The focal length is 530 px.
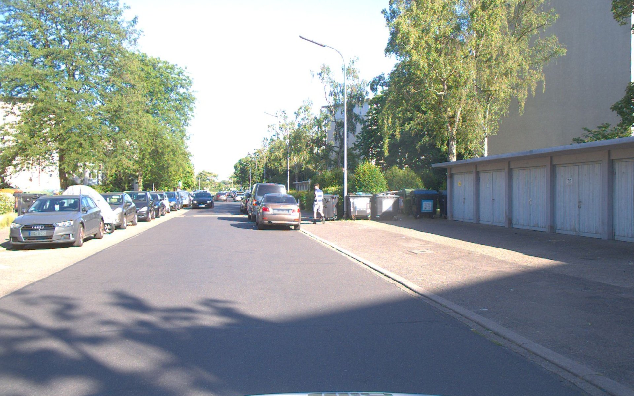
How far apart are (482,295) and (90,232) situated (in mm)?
12296

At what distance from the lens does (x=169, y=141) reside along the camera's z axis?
7837cm

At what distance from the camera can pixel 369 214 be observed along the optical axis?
2692 cm

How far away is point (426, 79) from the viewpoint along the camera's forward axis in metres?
28.3

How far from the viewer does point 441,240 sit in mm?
16648

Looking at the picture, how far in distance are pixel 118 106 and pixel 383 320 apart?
123ft

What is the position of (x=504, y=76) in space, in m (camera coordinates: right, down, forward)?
(10.61, -6.57, 31.04)

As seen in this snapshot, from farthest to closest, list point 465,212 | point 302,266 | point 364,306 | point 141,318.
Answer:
point 465,212
point 302,266
point 364,306
point 141,318

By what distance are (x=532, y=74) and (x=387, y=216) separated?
11377 mm

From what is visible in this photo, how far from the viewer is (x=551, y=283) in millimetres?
8820

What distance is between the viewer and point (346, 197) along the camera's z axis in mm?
27402

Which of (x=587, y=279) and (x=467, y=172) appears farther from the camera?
(x=467, y=172)

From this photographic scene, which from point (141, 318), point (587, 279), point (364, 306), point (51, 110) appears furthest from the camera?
point (51, 110)

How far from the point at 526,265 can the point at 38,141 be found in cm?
3560

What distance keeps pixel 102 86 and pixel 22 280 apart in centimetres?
3526

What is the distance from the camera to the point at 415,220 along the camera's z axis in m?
27.1

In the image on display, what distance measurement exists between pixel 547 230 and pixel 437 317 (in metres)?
13.5

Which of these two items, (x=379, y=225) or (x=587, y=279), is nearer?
(x=587, y=279)

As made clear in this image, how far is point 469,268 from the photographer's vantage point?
35.2 feet

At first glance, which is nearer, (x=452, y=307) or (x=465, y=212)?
(x=452, y=307)

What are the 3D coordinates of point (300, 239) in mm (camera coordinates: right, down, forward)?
(-740, 1458, 18184)

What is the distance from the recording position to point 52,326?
242 inches

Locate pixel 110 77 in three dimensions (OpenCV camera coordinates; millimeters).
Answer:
(-16729, -8842, 42148)
